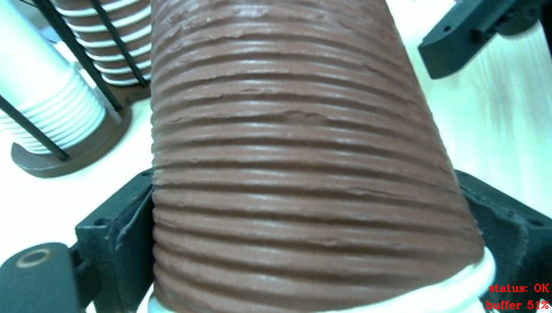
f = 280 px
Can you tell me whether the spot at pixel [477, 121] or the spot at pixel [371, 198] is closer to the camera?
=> the spot at pixel [371, 198]
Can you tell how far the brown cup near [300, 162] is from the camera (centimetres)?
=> 5.0 cm
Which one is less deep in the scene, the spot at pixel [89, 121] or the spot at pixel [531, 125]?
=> the spot at pixel [531, 125]
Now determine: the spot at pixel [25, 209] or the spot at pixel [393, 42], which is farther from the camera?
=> the spot at pixel [25, 209]
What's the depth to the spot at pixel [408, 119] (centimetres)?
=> 6.0 cm
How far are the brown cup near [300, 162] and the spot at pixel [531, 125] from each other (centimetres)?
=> 24.5 cm
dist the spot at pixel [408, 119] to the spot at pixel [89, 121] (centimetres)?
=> 26.9 cm
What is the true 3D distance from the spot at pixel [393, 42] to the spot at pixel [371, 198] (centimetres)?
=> 3.9 cm
